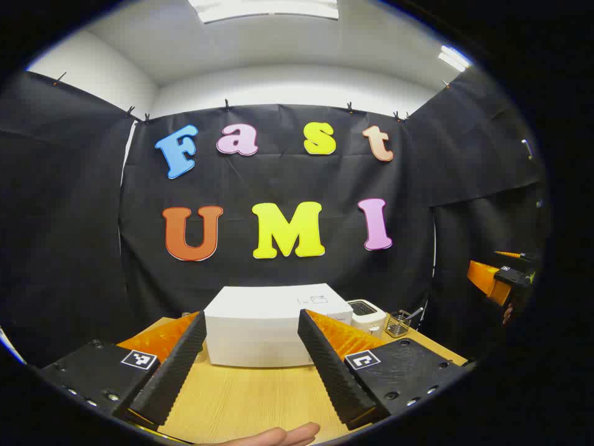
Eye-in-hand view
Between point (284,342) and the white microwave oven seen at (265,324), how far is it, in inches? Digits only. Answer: 3.2
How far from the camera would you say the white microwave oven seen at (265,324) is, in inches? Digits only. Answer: 15.8
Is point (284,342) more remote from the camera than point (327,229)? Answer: nope
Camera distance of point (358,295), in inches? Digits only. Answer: 34.8
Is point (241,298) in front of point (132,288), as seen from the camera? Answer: yep
